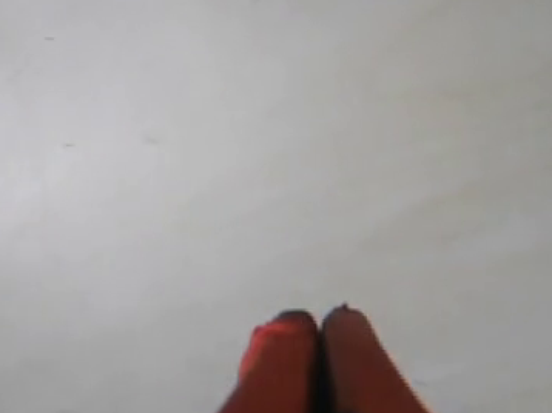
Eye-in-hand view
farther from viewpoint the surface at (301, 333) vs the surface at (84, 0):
The surface at (84, 0)
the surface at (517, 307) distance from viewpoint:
23.2 cm
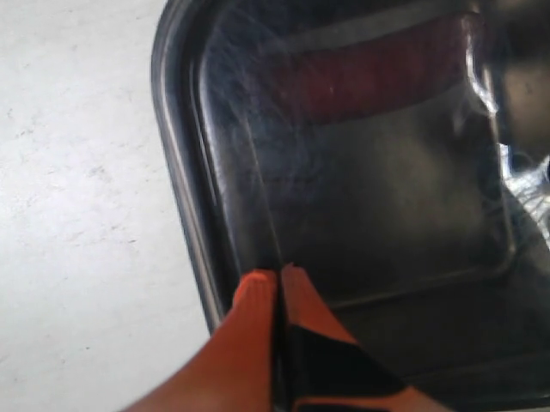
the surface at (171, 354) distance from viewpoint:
19.3 cm
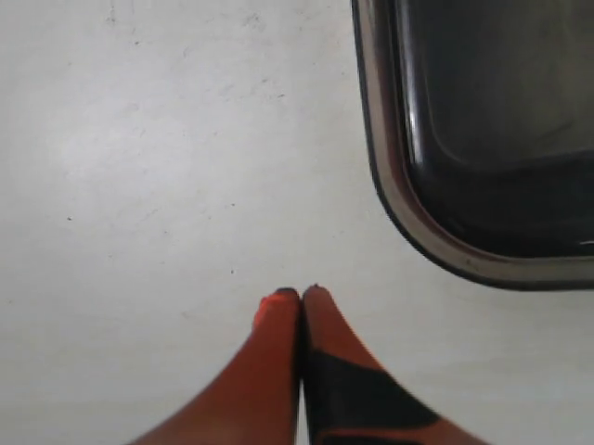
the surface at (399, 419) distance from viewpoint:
6.4 cm
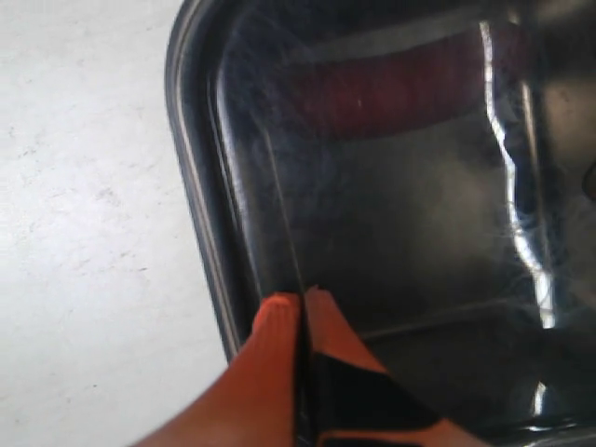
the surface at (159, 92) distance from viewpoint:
17.4 cm
